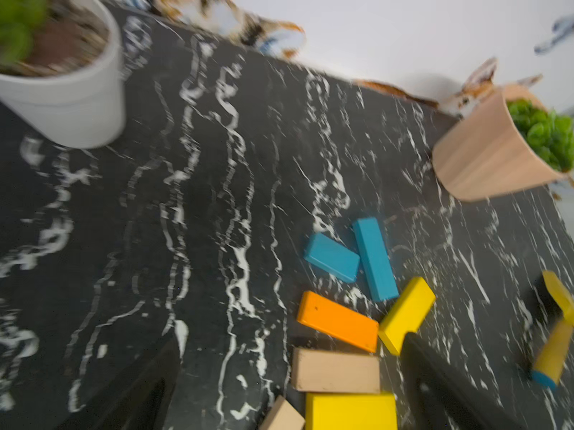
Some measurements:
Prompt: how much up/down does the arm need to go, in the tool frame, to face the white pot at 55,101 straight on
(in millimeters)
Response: up 76 mm

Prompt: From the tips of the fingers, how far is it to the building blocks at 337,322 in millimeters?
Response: 165 mm

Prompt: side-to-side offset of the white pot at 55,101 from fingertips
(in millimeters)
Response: left 155 mm

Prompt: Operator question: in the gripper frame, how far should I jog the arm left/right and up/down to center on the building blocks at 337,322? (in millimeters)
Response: right 46 mm, down 118 mm

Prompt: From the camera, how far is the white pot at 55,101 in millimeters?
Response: 158 mm

